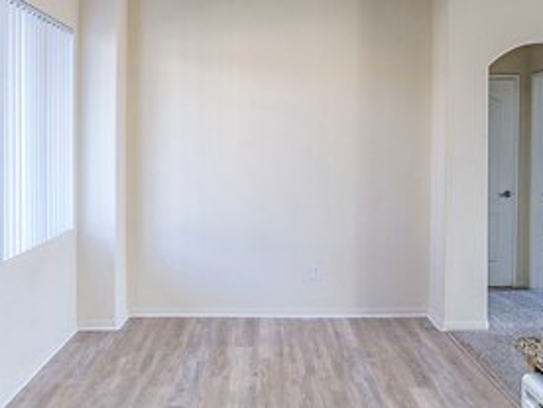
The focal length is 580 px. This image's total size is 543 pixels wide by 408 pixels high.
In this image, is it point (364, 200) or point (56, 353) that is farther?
point (364, 200)

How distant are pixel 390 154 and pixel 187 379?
7.64 feet

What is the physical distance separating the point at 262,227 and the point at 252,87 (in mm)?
1142

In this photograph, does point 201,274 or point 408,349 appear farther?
point 201,274

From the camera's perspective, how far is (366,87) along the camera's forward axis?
4613 millimetres

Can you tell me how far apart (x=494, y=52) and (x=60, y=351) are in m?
3.75

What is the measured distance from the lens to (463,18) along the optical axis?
4141 mm

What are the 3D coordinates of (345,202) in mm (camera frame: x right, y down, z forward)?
(609, -29, 4730)

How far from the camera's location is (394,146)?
4674 millimetres

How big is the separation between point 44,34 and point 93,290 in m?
1.92

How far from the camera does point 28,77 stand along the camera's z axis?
11.5ft

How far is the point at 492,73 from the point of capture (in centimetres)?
568

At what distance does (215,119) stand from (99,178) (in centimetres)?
101

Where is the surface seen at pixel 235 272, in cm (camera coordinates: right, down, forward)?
(-29, 54, 481)

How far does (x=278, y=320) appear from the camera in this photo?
187 inches

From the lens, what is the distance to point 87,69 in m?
4.30

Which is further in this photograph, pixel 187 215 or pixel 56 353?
pixel 187 215

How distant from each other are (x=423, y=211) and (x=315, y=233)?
907 millimetres

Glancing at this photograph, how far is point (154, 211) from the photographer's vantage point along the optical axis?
477cm

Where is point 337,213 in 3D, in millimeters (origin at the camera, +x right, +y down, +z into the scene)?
(545, 67, 4747)

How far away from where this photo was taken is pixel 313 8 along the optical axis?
4.53 m
